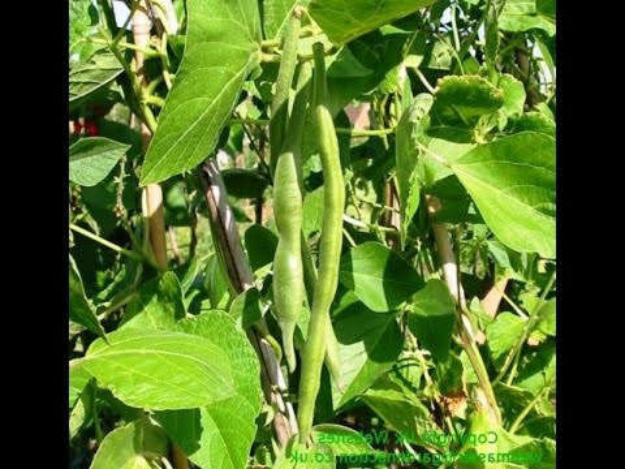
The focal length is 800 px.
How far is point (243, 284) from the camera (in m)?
0.86
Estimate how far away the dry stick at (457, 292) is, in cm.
98.1
